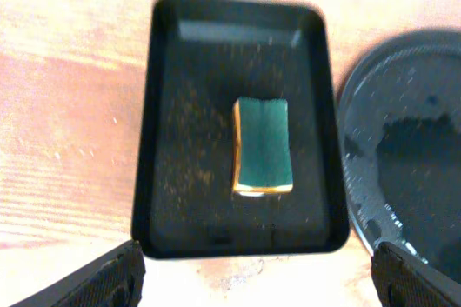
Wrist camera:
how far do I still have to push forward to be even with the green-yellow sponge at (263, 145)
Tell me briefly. Roughly 17.7 centimetres ahead of the tips.
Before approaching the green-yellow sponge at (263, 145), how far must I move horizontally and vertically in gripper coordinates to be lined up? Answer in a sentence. It's 0.4 centimetres right and 3.7 centimetres down.
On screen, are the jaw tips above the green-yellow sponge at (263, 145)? No.
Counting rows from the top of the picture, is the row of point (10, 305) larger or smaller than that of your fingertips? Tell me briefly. The row number is larger for point (10, 305).
